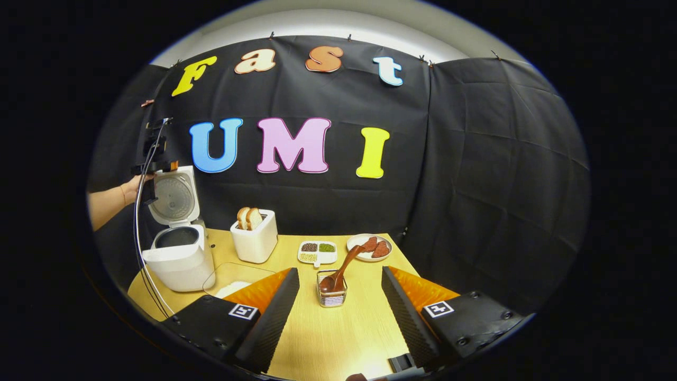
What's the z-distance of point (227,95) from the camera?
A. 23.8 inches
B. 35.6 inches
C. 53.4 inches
A
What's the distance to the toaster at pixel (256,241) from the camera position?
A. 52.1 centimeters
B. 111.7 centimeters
A
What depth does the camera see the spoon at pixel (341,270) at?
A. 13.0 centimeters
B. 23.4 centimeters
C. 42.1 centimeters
C
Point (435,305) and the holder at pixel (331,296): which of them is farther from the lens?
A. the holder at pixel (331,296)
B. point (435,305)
A
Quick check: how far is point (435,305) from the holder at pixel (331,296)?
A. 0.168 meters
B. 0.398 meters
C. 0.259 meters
B
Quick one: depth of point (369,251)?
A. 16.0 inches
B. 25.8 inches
B
